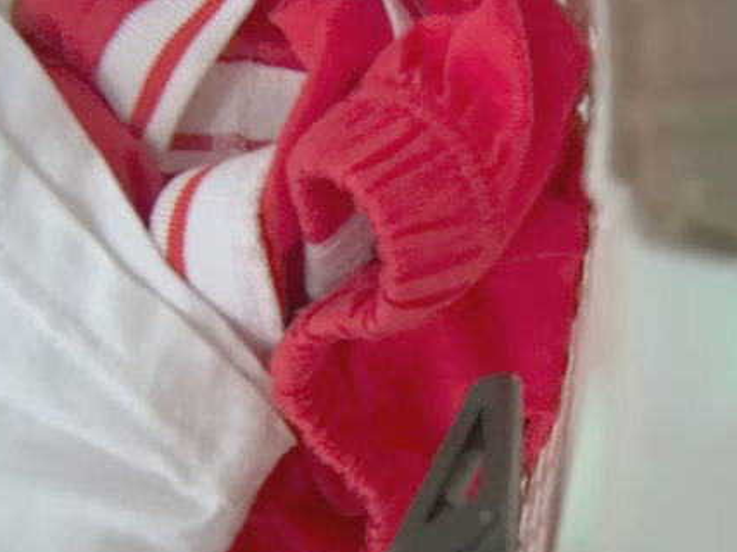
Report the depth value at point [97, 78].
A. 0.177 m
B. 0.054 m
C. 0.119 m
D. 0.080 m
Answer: A
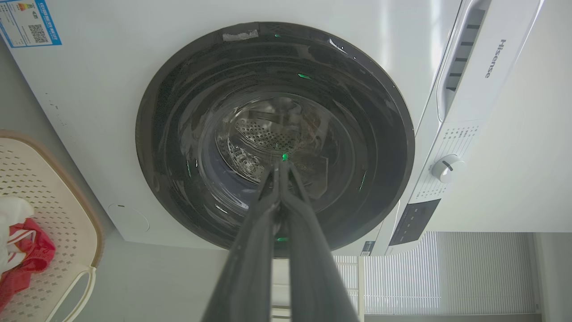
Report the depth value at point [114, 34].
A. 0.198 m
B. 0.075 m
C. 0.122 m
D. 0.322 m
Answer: D
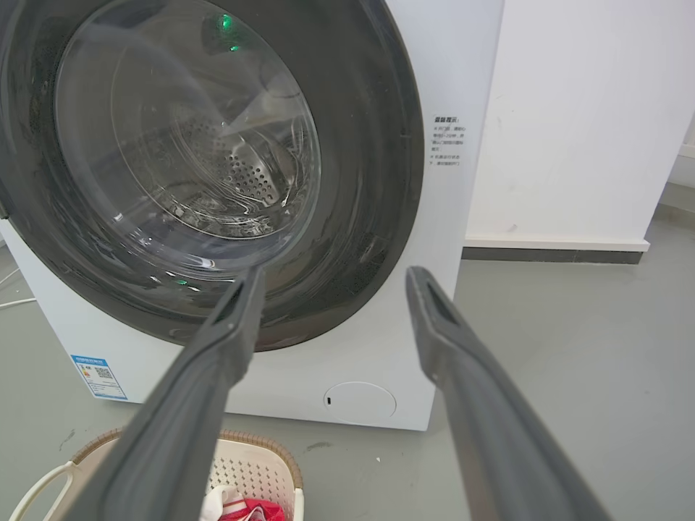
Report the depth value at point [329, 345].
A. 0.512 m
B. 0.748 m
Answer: A
